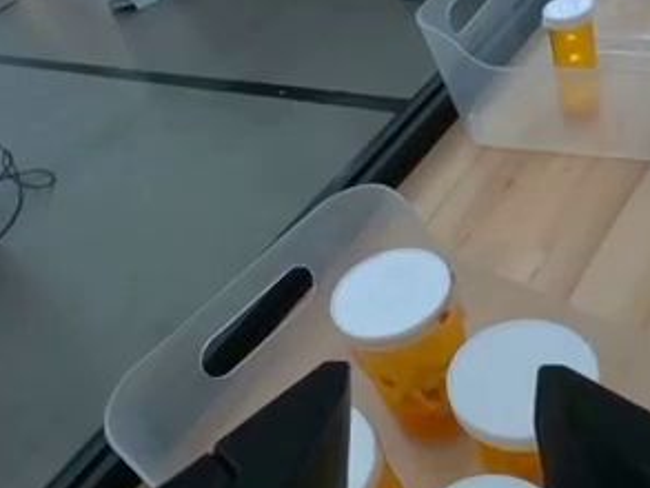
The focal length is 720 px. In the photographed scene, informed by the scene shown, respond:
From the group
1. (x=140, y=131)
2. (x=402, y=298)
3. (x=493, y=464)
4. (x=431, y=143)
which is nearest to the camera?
(x=493, y=464)

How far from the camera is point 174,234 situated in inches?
84.79

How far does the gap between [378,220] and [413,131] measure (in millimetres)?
143

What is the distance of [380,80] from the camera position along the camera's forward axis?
2.44 meters

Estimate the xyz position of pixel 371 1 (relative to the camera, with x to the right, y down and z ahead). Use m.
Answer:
(0.197, -0.985, 2.960)

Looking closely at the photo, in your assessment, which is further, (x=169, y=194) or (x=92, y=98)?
(x=92, y=98)

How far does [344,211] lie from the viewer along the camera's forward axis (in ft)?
0.98

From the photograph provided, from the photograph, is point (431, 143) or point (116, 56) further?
point (116, 56)

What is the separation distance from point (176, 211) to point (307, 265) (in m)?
2.00

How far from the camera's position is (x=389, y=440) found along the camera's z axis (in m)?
0.30

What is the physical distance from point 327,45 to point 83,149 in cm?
100.3

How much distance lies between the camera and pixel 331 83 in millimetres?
2543

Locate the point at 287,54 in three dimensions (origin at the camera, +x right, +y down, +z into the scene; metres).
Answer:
(-0.138, -0.733, 2.850)

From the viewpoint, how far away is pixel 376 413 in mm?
311

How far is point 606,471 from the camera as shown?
76 millimetres

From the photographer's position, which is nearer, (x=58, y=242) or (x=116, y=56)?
(x=58, y=242)

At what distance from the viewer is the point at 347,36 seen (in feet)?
9.14

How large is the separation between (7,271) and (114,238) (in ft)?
1.20

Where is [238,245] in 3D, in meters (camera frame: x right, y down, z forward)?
(-0.231, 0.005, 1.998)

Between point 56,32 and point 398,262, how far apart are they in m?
4.17

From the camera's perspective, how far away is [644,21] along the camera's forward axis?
0.46 meters

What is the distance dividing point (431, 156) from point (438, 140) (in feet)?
0.05

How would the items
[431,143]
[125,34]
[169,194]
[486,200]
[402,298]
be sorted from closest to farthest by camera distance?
[402,298] < [486,200] < [431,143] < [169,194] < [125,34]
